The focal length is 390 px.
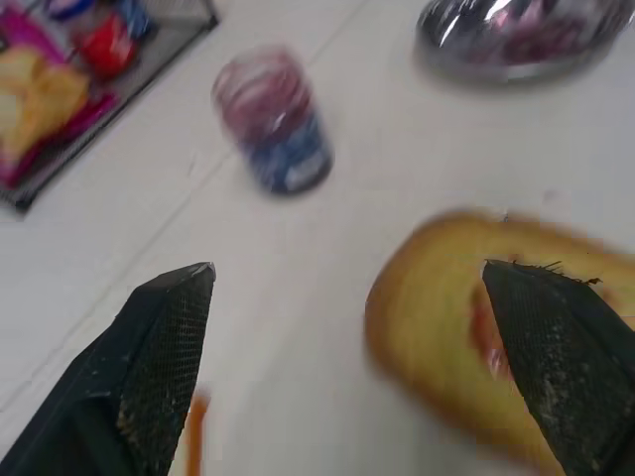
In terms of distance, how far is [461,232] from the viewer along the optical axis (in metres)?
0.206

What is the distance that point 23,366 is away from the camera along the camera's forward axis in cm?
25.5

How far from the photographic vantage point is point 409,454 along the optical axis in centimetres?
17.0

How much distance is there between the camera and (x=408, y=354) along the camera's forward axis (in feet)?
0.579

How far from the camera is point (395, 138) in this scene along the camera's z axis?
0.935ft

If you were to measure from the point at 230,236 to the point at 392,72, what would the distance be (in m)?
0.193

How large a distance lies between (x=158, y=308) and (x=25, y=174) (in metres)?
0.405

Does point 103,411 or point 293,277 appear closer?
point 103,411

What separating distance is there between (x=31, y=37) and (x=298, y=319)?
340 mm

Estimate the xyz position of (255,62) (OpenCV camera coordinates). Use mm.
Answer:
(-37, -106, 236)

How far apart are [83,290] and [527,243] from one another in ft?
0.938

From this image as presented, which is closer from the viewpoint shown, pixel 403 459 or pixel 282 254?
pixel 403 459

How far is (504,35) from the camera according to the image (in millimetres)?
312

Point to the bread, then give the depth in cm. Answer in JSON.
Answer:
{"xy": [437, 298], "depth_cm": 18.8}

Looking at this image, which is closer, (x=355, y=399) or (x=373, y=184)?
(x=355, y=399)

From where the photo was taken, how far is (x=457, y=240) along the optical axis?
0.668 ft

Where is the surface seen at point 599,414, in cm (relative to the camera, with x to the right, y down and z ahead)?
(4.4, 2.7, 6.1)

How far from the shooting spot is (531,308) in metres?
0.081
